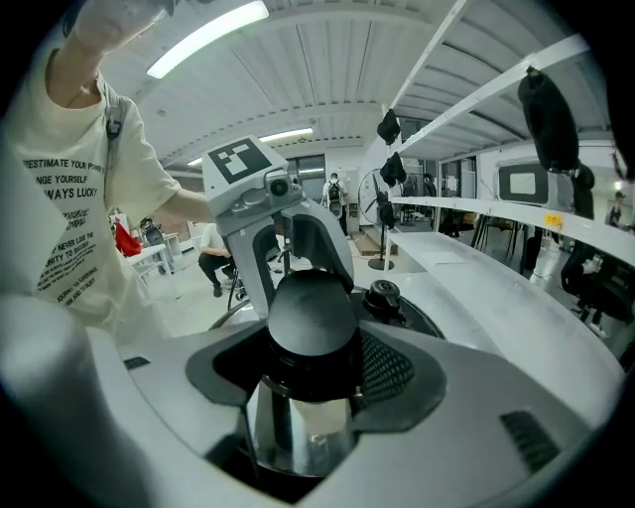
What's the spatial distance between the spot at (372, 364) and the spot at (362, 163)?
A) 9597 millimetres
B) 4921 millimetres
B
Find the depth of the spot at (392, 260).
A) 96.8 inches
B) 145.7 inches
A
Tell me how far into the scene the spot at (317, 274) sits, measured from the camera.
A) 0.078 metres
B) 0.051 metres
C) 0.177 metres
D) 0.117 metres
D
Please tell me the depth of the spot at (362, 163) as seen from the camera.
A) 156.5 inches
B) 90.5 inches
A
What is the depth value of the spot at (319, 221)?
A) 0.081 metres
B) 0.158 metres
B
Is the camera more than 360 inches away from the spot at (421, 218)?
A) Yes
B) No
B
